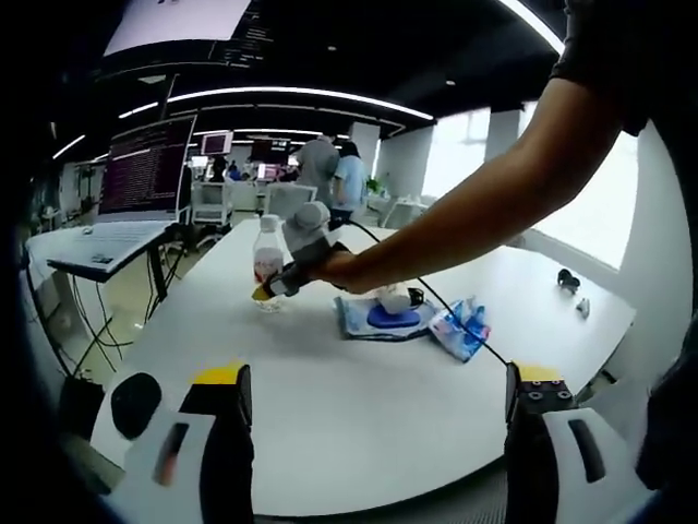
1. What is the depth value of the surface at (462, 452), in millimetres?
It's roughly 193 millimetres from the lens.
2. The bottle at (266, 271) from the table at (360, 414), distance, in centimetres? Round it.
Straight line: 27 centimetres.
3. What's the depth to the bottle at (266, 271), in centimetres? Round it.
Roughly 37 centimetres.
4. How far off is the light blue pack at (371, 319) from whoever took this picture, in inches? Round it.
The camera is 17 inches from the light blue pack at (371, 319).
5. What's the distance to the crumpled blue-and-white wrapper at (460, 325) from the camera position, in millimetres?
The camera is 386 millimetres from the crumpled blue-and-white wrapper at (460, 325).
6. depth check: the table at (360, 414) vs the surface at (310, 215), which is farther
That's the surface at (310, 215).
